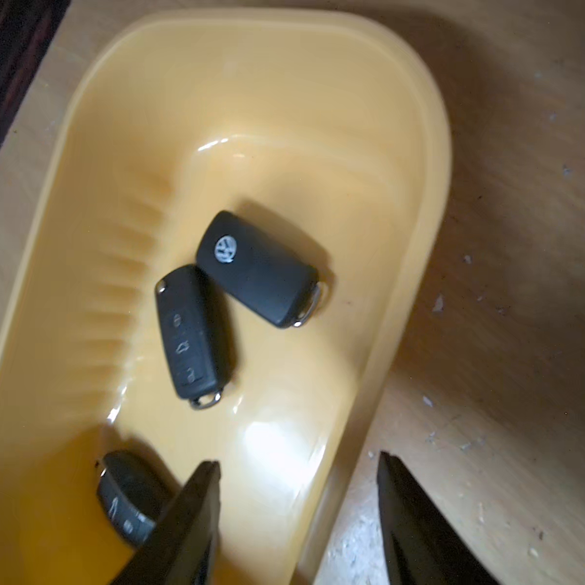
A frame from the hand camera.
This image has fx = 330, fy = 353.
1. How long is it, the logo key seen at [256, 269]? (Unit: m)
approx. 0.067 m
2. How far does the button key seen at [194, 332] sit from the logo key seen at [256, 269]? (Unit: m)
approx. 0.045 m
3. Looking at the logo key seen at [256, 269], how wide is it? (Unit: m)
approx. 0.033 m
